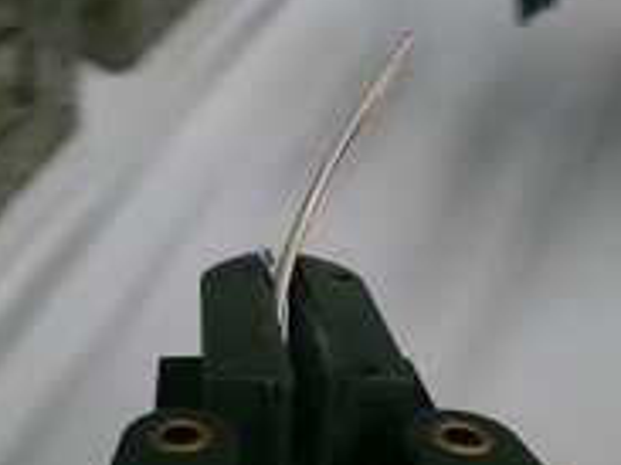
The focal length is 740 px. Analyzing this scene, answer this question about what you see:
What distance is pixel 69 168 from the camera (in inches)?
9.66

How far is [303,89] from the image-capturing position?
29.5 centimetres

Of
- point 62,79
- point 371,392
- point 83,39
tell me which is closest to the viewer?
point 371,392

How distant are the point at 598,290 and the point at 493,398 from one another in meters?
0.063

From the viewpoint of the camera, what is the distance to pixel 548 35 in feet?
1.147

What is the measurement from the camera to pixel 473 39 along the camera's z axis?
0.338 m

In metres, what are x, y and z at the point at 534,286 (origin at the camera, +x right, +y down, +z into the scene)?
(0.074, 0.019, 0.258)

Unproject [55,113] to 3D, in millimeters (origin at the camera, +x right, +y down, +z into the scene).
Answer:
(-84, -39, 235)

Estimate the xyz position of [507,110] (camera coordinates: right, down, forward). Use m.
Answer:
(0.077, -0.049, 0.312)

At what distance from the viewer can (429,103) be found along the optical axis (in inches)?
12.01

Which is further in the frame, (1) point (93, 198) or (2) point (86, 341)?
(1) point (93, 198)

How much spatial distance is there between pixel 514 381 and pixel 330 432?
170 mm

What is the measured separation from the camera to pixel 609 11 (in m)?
0.372

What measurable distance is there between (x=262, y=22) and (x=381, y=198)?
101 mm

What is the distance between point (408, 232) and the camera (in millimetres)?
261

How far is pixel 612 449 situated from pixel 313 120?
15.0cm

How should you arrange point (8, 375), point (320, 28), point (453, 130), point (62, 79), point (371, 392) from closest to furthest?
1. point (371, 392)
2. point (8, 375)
3. point (62, 79)
4. point (453, 130)
5. point (320, 28)

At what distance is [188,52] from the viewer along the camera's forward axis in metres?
0.294

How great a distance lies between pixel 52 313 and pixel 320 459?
0.154 metres

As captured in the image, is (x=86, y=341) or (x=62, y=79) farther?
(x=62, y=79)

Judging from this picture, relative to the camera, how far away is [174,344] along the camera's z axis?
21.3cm

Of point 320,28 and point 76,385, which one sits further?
point 320,28
